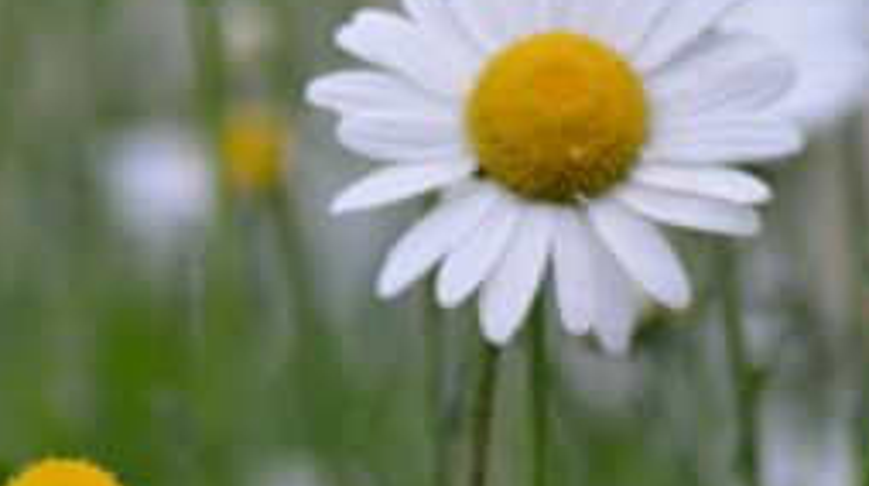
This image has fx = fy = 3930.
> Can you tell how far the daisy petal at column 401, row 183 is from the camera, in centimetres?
The daisy petal at column 401, row 183 sits about 32.4 cm away.
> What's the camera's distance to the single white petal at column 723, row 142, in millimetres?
323 mm, roughly.
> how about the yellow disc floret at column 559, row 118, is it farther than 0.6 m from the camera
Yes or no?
no
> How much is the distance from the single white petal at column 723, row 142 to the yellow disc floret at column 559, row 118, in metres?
That's roughly 0.014 m.
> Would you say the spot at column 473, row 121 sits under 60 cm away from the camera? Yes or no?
yes
